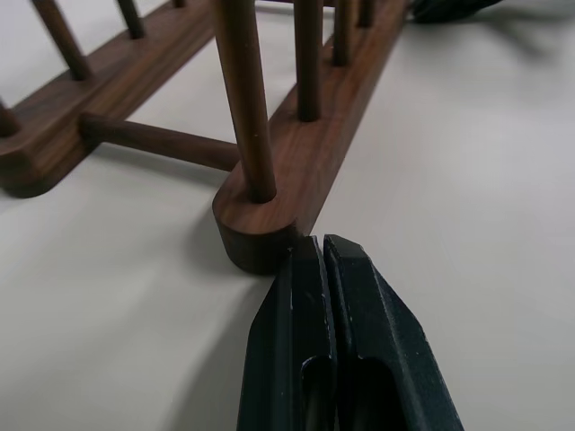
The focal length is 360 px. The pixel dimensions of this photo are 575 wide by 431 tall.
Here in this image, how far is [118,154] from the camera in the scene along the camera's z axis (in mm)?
149

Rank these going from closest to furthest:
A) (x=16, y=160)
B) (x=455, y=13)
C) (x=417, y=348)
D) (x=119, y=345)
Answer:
(x=417, y=348) → (x=119, y=345) → (x=16, y=160) → (x=455, y=13)

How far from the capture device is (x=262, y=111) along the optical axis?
81mm

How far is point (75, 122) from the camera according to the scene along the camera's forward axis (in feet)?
0.468

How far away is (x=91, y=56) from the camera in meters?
0.173

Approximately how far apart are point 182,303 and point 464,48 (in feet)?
0.630

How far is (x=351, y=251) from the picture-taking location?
8.5 cm

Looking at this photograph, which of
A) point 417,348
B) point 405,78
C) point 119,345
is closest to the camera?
point 417,348

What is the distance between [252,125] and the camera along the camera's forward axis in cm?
8.1

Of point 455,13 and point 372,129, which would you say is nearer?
point 372,129

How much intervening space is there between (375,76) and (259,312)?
5.07 inches

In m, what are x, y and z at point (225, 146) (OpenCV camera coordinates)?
(-0.021, -0.024, 0.120)

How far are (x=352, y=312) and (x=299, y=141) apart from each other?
0.065 m

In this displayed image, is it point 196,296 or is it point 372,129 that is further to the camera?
point 372,129

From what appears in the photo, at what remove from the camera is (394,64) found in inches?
7.22

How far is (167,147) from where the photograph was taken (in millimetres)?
130

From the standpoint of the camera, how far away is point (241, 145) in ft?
0.286

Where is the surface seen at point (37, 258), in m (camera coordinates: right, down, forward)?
(-0.083, 0.014, 0.116)

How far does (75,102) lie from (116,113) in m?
0.018

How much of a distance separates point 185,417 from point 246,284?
0.038 meters

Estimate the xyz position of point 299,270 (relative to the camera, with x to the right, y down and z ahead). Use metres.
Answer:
(0.003, 0.012, 0.078)

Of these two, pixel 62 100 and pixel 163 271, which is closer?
pixel 163 271

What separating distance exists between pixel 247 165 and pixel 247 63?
27 millimetres
